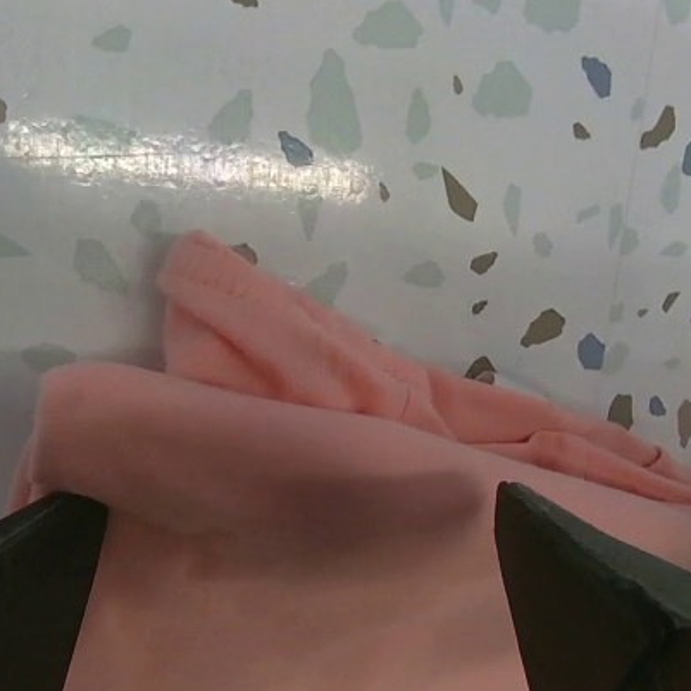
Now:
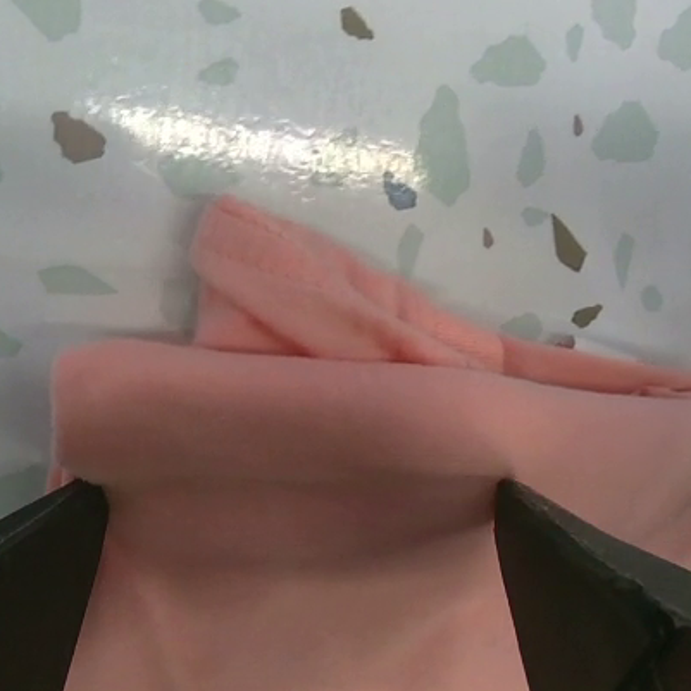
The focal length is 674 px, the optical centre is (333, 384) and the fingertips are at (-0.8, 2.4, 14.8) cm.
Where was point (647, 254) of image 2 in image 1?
[533, 203]
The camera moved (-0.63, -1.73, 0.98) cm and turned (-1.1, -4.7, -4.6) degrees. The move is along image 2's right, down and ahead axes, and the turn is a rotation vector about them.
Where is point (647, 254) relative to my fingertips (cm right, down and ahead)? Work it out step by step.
Same point in image 1: (533, 203)
Lens distortion: small
Without the rotation = (533, 203) rotated by (1.1, 4.7, 4.6) degrees = (611, 203)
Parallax in y = 203 - 254 = -51 px
Pixels from centre = 203 - 384 = -181 px
Depth = (focal length * move down - pixels from centre * move ahead) / parallax = (674 * (-1.73) - (-181) * 0.98) / (-51) = (-1166.02 - (-177.38)) / (-51) = -988.64 / (-51) = 19.4 cm
Right of the camera = (x - centre x) * depth / focal length = (647 - 333) * 19.4 / 674 = 9.0 cm
Down from the camera = (y - centre y) * depth / focal length = (254 - 384) * 19.4 / 674 = -3.7 cm
Offset = (right, down, depth) - fingertips = (9.0, -3.7, 19.4) - (-0.8, 2.4, 14.8) = (9.8, -6.1, 4.6) cm
Is that point where the fingertips would close? no
